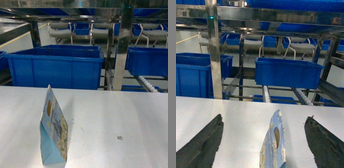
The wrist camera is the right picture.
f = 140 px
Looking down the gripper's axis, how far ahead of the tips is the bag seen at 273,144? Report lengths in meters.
Roughly 0.101 m.
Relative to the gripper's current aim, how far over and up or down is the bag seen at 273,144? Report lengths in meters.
0.032 m right and 0.158 m down, roughly.
